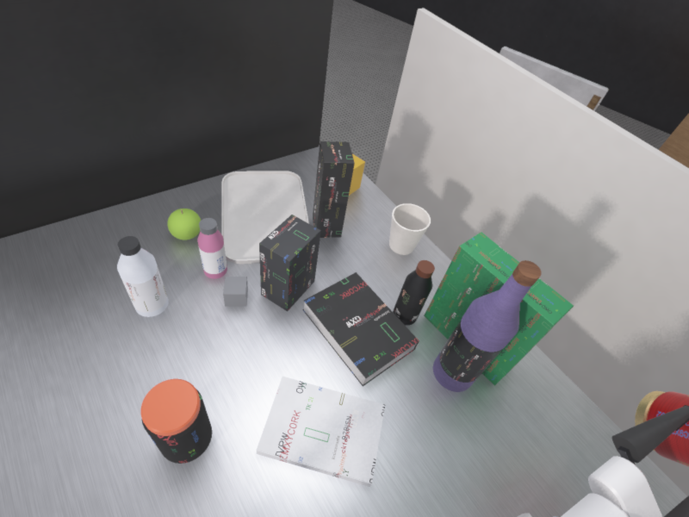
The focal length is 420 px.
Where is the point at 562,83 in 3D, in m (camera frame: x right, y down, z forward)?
(0.824, -0.662, 1.585)

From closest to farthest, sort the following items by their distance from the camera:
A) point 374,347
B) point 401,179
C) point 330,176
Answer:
1. point 374,347
2. point 330,176
3. point 401,179

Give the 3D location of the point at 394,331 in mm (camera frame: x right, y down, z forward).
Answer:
(90, 133, 766)

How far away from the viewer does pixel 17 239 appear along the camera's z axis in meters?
0.829

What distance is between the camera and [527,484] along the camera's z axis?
2.154 feet

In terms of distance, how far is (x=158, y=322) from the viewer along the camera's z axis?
0.753 meters

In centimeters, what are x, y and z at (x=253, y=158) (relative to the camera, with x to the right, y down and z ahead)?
(-25.1, -27.5, 115.9)

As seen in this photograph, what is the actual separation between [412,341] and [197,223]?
1.603 ft

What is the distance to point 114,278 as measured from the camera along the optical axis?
0.799 meters

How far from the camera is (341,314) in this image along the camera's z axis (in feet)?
2.540

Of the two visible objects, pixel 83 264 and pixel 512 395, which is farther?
pixel 83 264

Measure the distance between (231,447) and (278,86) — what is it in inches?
32.37

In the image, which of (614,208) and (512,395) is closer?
(512,395)

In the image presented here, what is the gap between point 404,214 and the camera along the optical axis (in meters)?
0.927

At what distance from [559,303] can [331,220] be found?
0.467 m

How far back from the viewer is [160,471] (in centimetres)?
60.3

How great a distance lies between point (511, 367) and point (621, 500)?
280 millimetres

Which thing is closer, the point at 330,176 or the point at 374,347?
the point at 374,347

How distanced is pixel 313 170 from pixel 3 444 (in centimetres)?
80.5

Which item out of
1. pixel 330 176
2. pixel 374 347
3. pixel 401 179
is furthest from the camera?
pixel 401 179

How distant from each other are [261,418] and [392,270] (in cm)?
40.2

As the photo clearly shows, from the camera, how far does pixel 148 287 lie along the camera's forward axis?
2.295 feet

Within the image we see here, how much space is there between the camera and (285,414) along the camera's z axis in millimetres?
660
